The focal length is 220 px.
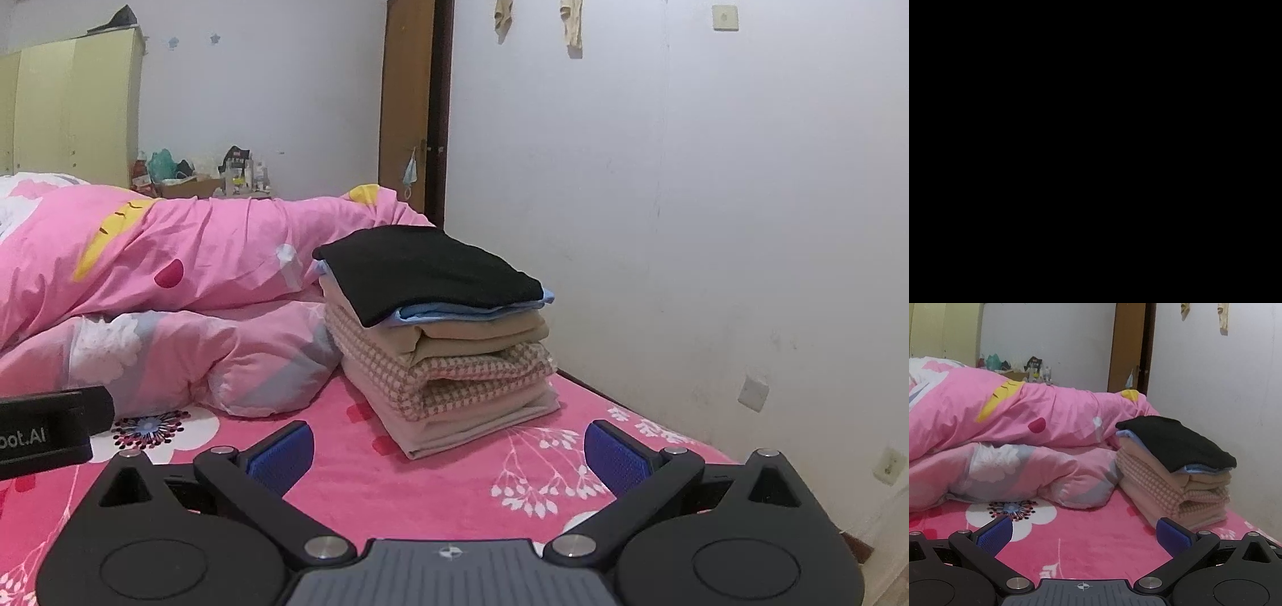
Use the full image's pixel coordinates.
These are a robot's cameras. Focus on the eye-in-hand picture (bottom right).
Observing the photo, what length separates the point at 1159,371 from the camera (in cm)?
200.1

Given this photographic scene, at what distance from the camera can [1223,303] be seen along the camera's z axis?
116.5cm

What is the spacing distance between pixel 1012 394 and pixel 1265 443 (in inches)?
54.83

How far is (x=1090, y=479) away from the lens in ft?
1.953

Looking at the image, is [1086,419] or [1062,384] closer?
[1086,419]

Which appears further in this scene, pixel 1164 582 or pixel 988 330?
pixel 988 330

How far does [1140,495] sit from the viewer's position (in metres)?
0.598

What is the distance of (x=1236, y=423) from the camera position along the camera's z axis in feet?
4.277

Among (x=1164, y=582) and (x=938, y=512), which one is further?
(x=938, y=512)

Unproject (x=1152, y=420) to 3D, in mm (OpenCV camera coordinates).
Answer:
(157, -93, 606)

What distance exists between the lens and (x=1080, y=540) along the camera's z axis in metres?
0.484

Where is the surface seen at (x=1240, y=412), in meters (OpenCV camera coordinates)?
(0.967, -0.290, 1.269)

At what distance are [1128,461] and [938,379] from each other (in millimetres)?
604

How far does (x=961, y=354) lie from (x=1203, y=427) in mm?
2195

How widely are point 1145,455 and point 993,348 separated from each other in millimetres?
2362

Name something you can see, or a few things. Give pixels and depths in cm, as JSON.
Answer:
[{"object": "rumpled pink duvet", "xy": [978, 436], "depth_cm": 50.8}, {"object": "black garment", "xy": [1176, 439], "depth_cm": 49.4}, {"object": "bed", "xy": [1083, 547], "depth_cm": 46.1}]

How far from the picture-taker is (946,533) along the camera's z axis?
42.6 centimetres

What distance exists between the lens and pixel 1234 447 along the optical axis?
1.344 meters
